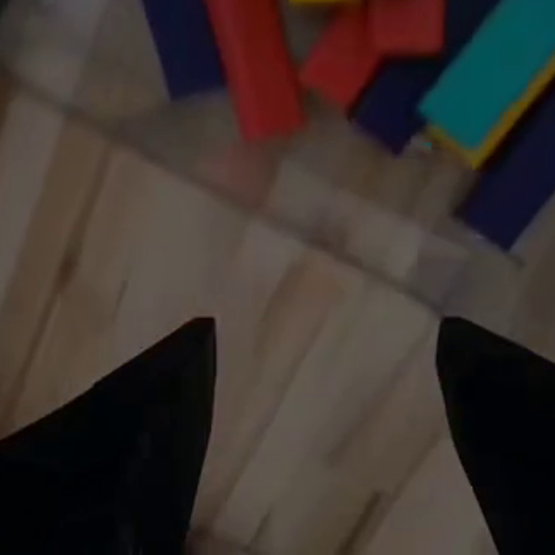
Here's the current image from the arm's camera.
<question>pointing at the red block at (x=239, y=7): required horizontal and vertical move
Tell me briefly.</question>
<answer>2.6 centimeters to the left and 6.9 centimeters up.</answer>
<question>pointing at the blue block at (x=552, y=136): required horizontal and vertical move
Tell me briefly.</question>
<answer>8.5 centimeters to the right and 2.6 centimeters up.</answer>
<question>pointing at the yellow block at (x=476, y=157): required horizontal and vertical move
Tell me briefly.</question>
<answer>6.0 centimeters to the right and 1.8 centimeters up.</answer>
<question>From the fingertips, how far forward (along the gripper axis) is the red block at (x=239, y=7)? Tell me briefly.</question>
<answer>11.1 centimeters along the approach axis.</answer>
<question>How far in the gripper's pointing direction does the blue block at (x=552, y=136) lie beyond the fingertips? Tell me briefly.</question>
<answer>10.3 centimeters forward.</answer>
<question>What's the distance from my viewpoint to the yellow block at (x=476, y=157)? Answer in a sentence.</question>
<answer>The depth is 20.3 centimeters.</answer>
